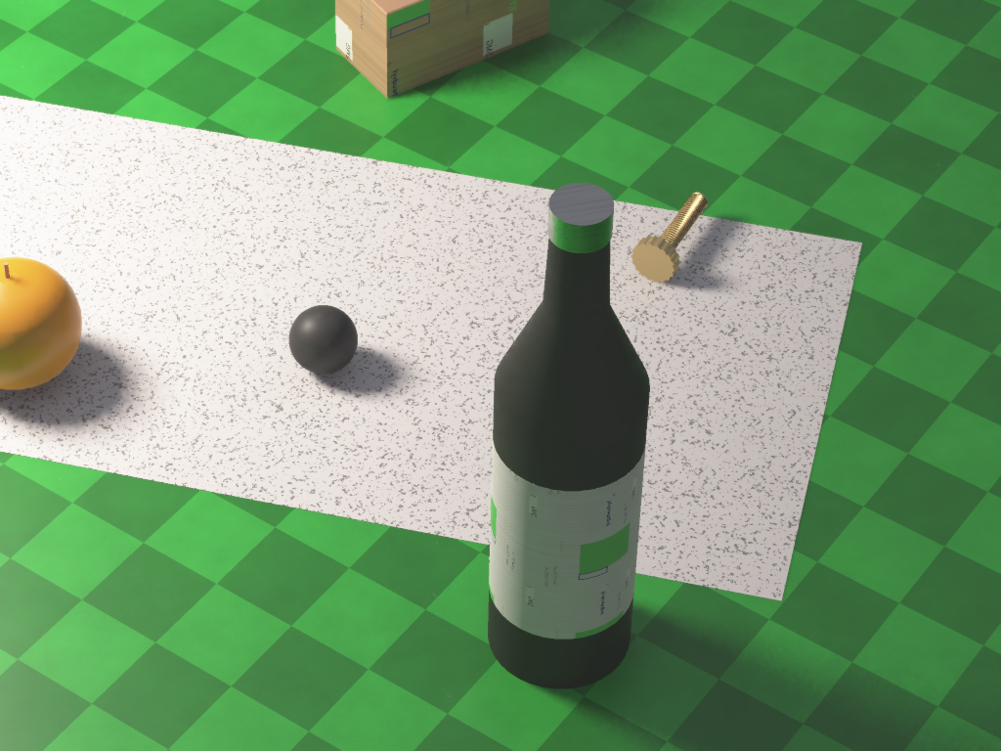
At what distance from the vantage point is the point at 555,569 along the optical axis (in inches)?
55.45

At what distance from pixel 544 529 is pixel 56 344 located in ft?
1.148

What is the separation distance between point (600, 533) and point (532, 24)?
0.561 metres

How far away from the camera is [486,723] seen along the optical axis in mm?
1456

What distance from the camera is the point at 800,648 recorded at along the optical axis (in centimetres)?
149.6

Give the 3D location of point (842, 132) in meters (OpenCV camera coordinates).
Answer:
(0.219, -0.156, 1.808)

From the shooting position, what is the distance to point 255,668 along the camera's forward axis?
58.22 inches

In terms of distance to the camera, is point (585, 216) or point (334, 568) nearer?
point (585, 216)

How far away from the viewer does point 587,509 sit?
54.29 inches

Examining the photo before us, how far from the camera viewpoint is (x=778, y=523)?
1560 millimetres

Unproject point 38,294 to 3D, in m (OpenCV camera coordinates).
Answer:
(-0.260, -0.045, 1.584)

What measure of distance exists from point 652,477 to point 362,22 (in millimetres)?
403

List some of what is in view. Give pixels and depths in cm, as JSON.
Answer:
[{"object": "bolt", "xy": [662, 249], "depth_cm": 168.1}, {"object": "bottle", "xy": [567, 464], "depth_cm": 135.6}]

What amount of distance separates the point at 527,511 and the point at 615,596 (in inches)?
3.24

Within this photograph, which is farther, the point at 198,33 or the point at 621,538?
the point at 198,33

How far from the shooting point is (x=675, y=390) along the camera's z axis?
1634mm

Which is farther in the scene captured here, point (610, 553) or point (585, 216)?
point (610, 553)

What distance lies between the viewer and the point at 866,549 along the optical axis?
1.548 m
